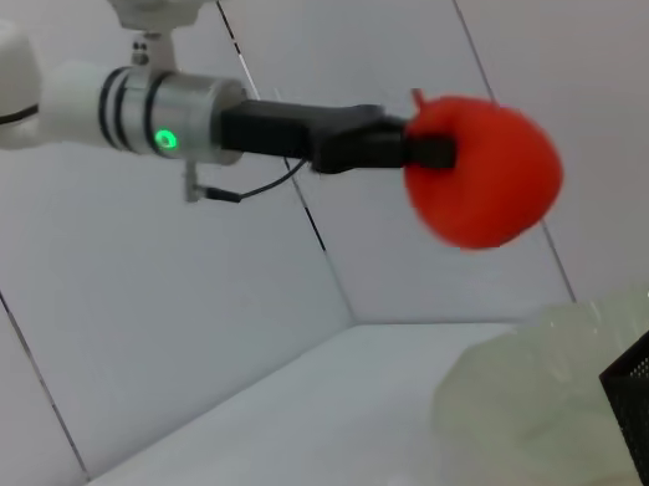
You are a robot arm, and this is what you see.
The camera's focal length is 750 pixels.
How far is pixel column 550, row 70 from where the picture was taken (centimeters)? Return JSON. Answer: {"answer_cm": 63}
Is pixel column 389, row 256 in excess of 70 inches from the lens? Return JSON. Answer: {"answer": false}
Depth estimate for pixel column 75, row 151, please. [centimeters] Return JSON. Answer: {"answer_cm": 90}
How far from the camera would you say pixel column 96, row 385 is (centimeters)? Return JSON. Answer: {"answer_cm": 91}
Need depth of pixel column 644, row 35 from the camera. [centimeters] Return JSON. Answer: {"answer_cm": 55}
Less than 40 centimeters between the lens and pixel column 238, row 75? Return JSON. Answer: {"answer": false}
